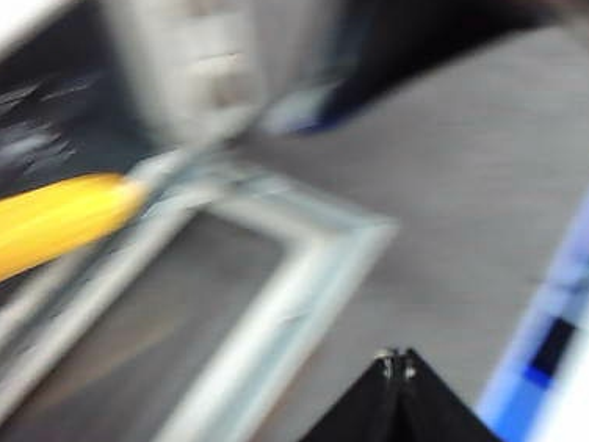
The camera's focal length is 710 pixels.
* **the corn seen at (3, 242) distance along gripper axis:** 25.7 cm
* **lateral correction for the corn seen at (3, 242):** Left
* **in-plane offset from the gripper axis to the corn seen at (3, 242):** 21.6 cm left; 7.2 cm down
